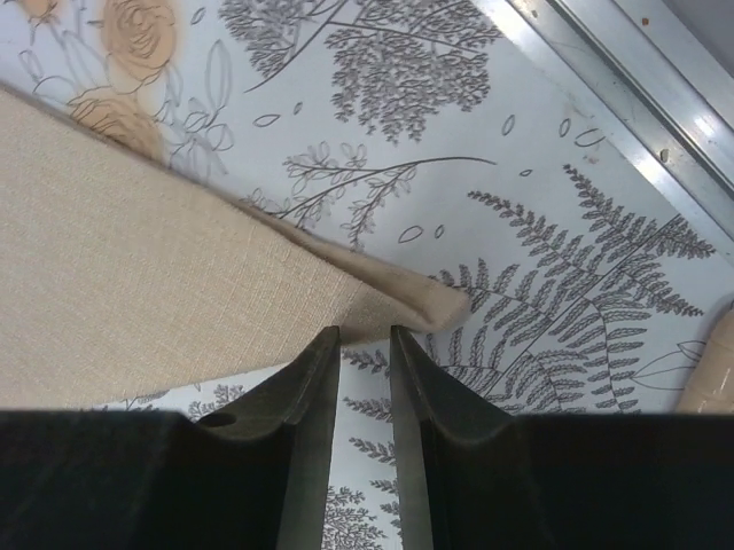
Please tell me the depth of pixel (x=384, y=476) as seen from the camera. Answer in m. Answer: Around 0.176 metres.
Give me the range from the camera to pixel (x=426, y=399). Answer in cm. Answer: Depth: 8.7 centimetres.
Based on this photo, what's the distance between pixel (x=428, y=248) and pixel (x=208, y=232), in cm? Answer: About 7.8 centimetres apart.
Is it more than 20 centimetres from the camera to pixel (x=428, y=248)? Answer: no
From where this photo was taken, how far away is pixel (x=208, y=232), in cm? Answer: About 16.1 centimetres.
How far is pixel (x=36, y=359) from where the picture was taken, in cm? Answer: It's roughly 20.3 centimetres from the lens.
